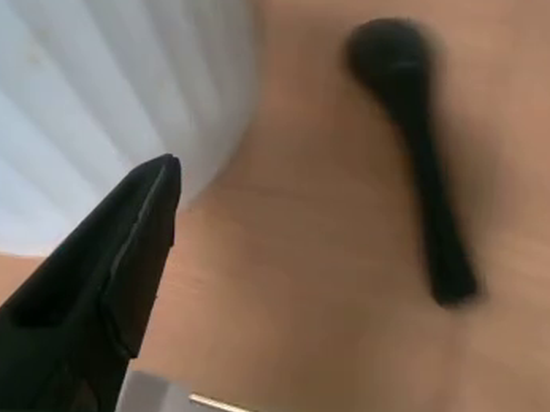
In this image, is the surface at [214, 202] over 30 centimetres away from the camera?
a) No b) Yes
a
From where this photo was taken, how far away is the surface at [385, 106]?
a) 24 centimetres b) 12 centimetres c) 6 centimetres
a
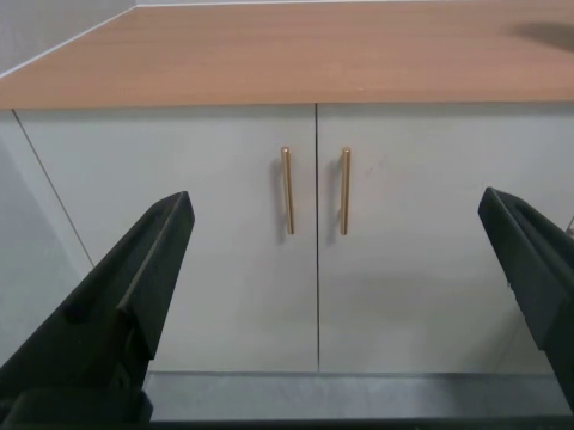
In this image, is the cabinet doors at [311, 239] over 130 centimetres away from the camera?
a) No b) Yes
a
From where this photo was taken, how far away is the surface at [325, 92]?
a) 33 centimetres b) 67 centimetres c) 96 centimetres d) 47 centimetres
d
